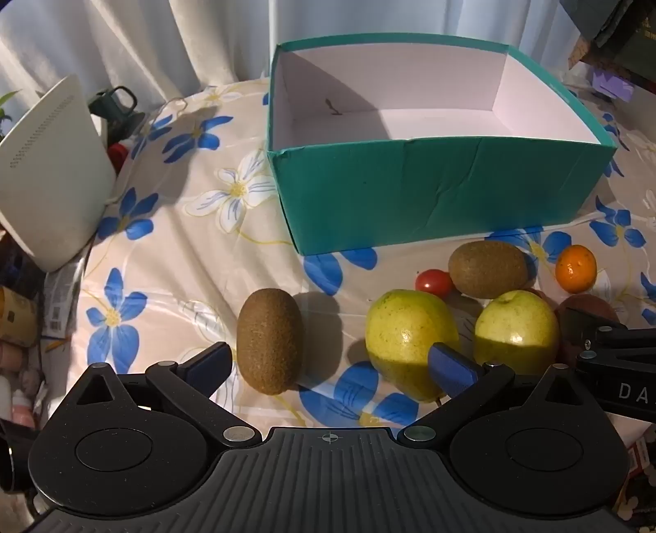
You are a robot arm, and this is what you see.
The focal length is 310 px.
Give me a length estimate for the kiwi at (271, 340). 7.0 cm
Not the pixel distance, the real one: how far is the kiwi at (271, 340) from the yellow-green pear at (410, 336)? 8.3 cm
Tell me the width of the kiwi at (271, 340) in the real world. 4.4 cm
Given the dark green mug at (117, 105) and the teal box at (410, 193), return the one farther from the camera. The dark green mug
